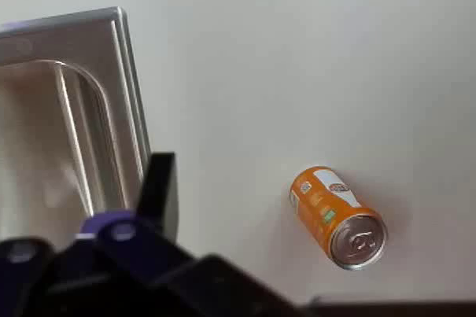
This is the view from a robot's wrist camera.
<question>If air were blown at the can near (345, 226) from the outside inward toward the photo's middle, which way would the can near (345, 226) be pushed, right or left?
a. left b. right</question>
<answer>a</answer>
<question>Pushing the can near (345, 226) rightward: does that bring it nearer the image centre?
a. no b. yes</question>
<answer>a</answer>
